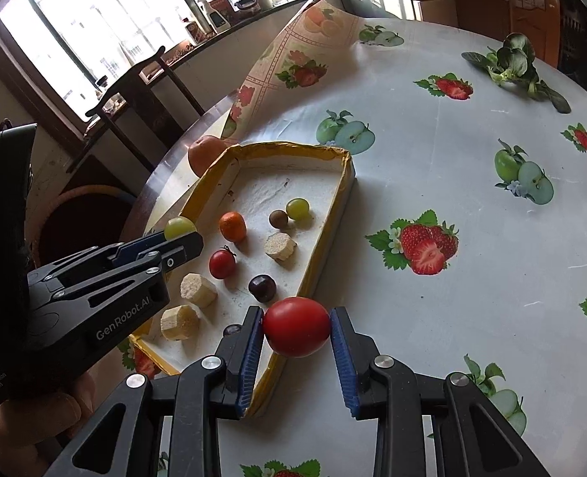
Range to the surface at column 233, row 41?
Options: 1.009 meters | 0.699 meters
1.009 meters
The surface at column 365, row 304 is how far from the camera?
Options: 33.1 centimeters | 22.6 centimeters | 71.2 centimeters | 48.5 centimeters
22.6 centimeters
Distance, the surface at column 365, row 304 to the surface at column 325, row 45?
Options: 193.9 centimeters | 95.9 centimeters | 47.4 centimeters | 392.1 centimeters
47.4 centimeters
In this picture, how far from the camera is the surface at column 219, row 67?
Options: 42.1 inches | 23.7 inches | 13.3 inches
42.1 inches
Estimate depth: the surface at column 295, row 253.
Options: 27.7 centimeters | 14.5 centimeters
27.7 centimeters
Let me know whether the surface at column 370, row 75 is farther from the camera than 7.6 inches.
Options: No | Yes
Yes
